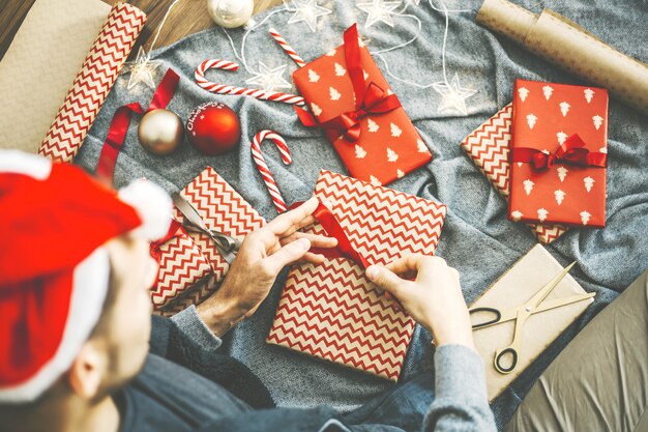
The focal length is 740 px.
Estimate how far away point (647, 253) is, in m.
0.95
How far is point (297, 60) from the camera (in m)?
1.03
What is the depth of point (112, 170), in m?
1.00
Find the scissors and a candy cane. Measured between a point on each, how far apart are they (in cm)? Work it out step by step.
Scissors: at (523, 317), depth ≈ 91.2 cm
Candy cane: at (238, 89), depth ≈ 101.8 cm
Gap in the image plane ≈ 47.2 cm
Depth gap = 101.8 - 91.2 = 10.6 cm
Distance = √(gap in the image plane² + depth gap²) = √(47.2² + 10.6²) = 48.4 cm
